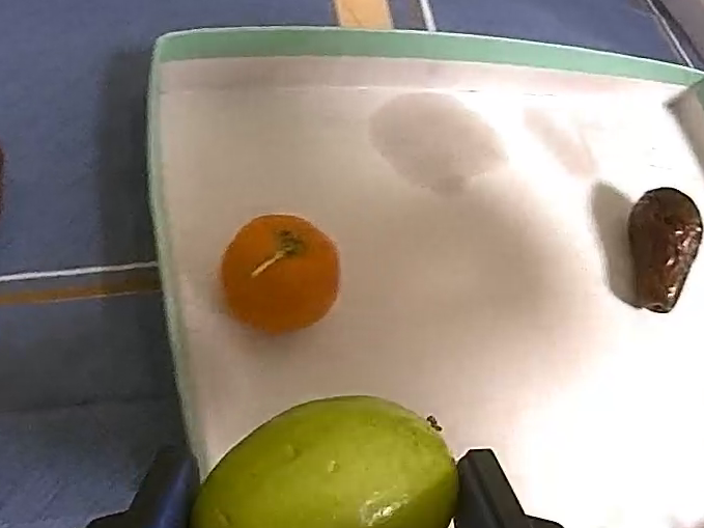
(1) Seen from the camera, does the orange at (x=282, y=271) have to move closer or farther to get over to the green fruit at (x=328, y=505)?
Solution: closer
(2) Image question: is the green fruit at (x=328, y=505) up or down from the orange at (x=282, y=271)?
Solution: down
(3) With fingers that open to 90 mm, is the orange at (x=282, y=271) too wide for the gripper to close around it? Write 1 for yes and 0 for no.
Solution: 0
